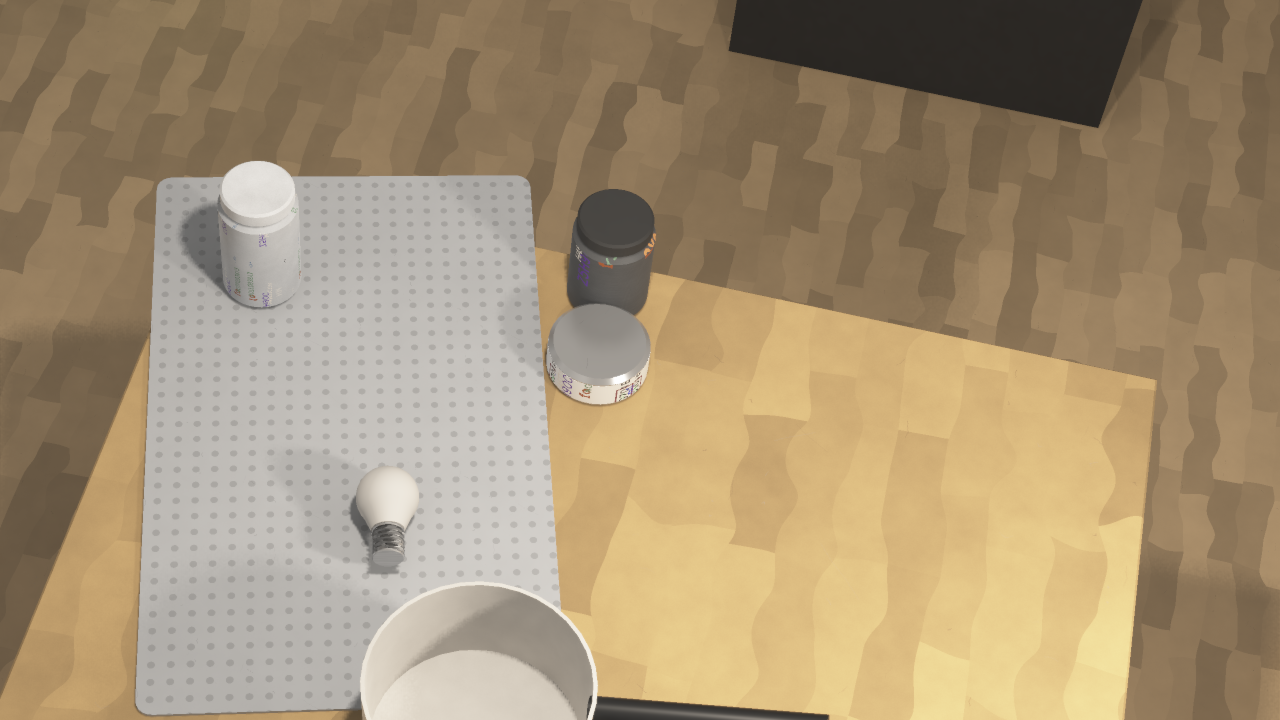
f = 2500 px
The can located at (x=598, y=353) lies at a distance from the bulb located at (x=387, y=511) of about 0.2 m.
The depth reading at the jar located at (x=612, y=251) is 2.0 m.
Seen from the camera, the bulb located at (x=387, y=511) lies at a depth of 1.9 m.
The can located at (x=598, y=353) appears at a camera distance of 2.1 m.
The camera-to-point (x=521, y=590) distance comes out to 1.8 m.
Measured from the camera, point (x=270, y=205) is 2.0 m away.
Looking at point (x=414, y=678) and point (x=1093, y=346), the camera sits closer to point (x=414, y=678).
